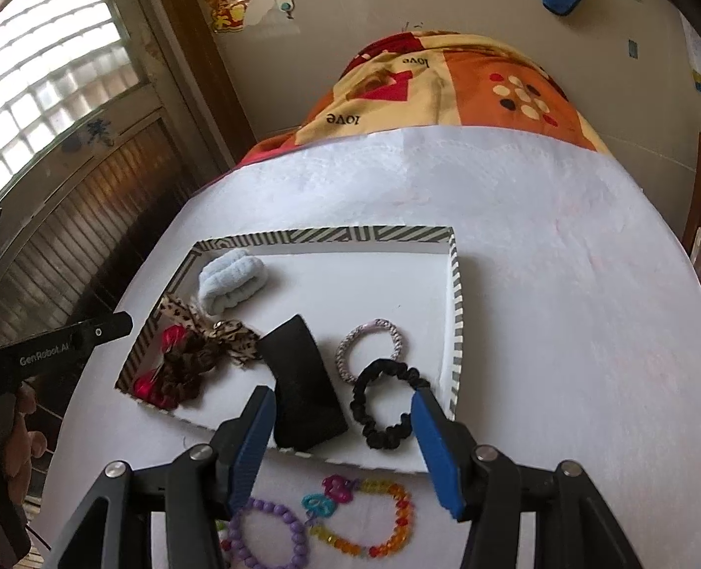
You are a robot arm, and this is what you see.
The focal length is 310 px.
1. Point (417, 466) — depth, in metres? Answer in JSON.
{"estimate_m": 0.184}
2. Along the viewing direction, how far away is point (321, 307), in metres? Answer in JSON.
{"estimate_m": 0.299}
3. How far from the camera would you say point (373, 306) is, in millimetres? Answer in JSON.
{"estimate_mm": 287}
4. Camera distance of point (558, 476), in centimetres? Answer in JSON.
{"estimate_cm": 5.7}
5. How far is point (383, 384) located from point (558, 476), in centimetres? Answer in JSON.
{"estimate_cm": 18.1}
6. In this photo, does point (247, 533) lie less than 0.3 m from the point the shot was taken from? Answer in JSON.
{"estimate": true}
